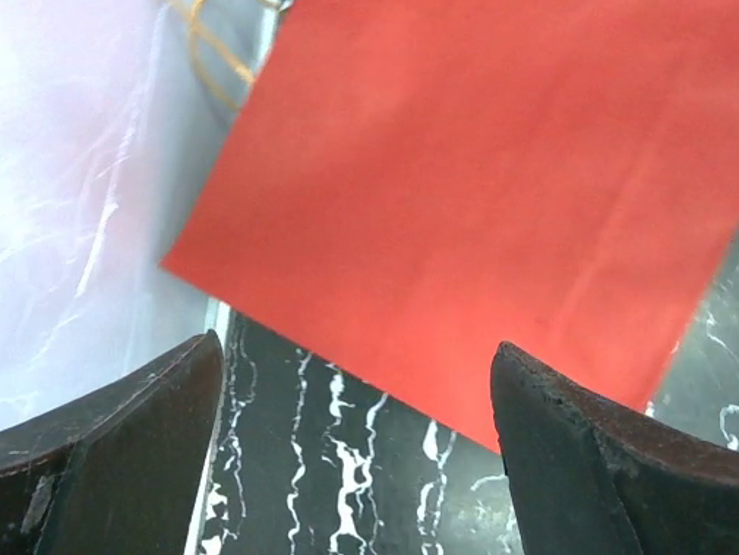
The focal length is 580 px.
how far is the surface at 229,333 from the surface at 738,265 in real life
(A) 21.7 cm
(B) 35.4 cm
(B) 35.4 cm
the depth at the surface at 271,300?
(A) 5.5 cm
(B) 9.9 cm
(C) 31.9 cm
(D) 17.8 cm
(C) 31.9 cm
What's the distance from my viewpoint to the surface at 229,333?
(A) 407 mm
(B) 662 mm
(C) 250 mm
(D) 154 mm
(A) 407 mm
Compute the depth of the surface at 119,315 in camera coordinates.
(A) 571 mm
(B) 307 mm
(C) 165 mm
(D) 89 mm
(B) 307 mm
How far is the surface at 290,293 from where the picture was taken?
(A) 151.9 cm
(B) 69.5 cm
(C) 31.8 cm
(C) 31.8 cm
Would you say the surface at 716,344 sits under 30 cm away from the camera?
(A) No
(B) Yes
(A) No
